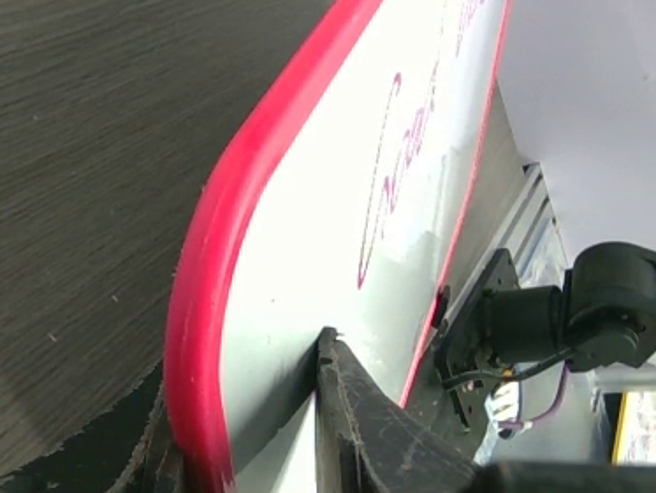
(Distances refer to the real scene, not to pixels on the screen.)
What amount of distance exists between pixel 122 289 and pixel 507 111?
2.096 ft

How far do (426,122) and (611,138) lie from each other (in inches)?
25.58

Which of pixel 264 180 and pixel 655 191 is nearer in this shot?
pixel 264 180

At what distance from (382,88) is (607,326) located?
0.425 metres

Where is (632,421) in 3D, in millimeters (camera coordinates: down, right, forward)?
(242, 417, 977)

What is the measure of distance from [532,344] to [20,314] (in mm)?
425

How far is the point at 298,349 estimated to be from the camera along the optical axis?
128 mm

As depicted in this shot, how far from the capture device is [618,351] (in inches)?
20.44

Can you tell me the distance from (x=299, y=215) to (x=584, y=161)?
0.775 metres

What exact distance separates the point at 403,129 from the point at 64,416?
0.546 ft

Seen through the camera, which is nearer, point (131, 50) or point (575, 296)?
point (131, 50)

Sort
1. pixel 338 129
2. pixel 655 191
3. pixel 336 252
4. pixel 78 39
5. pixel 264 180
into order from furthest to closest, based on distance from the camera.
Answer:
pixel 655 191 > pixel 78 39 > pixel 336 252 > pixel 338 129 > pixel 264 180

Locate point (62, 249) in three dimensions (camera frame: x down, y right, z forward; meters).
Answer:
(0.001, -0.104, 0.262)

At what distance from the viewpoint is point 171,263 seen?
0.311m

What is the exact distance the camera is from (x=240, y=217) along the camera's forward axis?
0.272 ft

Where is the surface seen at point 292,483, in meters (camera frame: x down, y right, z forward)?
(0.051, -0.008, 0.148)

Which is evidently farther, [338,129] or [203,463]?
[338,129]

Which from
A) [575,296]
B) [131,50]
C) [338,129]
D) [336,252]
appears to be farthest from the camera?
[575,296]

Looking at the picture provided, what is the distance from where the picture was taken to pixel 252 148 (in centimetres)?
8.8

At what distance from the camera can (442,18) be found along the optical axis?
7.60 inches

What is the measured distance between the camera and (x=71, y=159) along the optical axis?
10.71 inches

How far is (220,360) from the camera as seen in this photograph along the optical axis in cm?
8.8

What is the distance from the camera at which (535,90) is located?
0.801 meters
